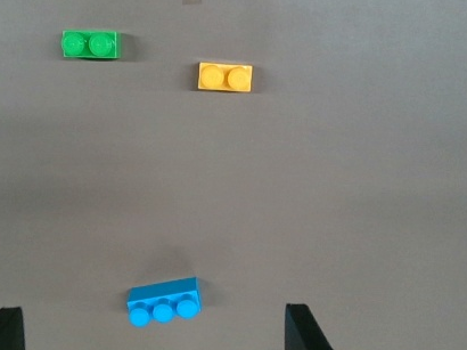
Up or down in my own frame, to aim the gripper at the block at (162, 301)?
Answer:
Down
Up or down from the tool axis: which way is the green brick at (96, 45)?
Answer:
Up
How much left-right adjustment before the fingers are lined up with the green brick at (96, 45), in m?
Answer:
0.091 m left
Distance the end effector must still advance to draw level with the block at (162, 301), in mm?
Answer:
Roughly 406 mm
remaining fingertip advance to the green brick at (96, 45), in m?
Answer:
Roughly 0.352 m
